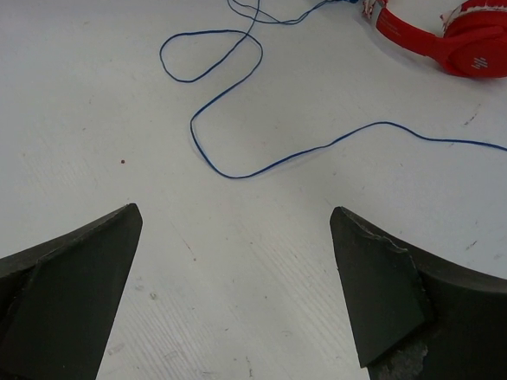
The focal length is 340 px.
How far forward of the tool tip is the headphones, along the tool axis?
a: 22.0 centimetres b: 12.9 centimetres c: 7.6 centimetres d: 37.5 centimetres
a
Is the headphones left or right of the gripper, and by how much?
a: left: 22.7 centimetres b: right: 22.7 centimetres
b
